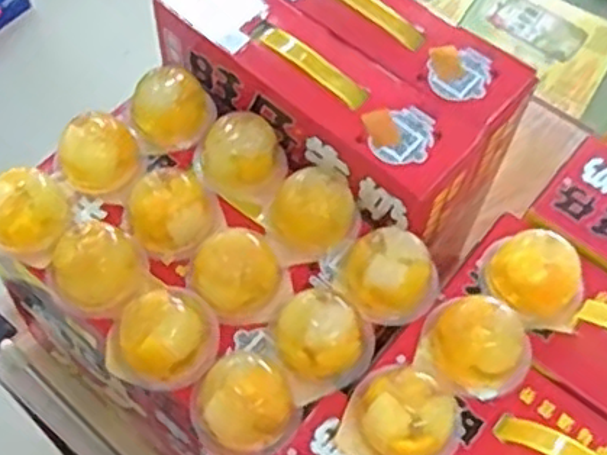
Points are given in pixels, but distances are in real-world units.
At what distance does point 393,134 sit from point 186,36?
19.7 centimetres

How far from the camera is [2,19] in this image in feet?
6.81

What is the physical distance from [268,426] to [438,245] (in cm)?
26.0

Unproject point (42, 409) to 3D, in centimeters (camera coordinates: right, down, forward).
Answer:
(-24.7, 17.2, 75.5)

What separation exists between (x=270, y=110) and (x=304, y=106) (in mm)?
35

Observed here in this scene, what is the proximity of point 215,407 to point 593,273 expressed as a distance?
28.2cm

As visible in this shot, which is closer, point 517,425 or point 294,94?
point 517,425

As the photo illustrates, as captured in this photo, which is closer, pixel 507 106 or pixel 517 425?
pixel 517 425

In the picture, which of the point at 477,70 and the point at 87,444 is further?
the point at 87,444

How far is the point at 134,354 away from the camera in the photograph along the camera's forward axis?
50.9 cm

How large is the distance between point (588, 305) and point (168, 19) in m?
0.38

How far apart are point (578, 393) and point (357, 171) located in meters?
0.21

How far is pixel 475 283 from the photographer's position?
22.34 inches

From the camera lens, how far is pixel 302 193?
560 millimetres

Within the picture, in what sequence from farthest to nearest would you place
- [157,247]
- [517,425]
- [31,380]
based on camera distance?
[31,380] → [157,247] → [517,425]

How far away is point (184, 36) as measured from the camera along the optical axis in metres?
0.64

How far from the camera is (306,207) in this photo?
0.56 m

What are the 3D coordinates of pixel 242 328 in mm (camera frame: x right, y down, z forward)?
(-41, 68, 547)

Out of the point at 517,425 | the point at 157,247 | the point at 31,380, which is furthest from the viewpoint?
the point at 31,380

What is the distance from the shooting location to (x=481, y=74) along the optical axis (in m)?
0.59

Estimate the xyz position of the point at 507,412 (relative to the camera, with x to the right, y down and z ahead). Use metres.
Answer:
(0.129, 0.117, 0.521)

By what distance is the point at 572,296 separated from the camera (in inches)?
21.59

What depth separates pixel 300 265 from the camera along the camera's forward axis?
1.864 feet
